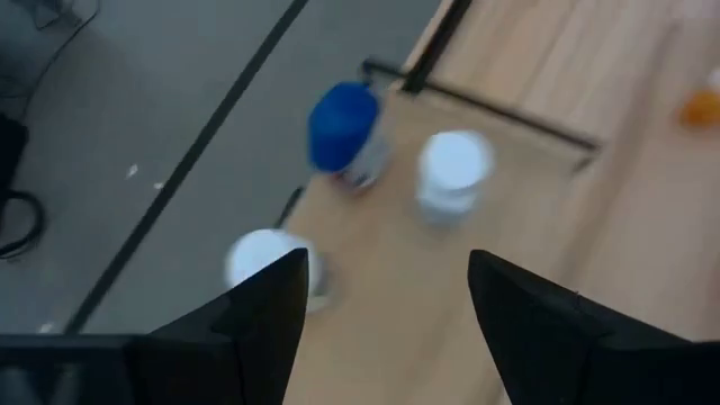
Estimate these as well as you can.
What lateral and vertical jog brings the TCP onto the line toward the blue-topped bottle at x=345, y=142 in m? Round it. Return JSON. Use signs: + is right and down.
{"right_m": -0.02, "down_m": -0.01}
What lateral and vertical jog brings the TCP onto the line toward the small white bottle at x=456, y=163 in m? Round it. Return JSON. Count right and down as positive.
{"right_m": 0.05, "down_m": 0.00}
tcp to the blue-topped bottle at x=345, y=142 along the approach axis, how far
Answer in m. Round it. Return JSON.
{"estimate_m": 0.14}
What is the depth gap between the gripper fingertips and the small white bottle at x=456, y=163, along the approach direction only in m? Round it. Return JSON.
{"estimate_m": 0.12}
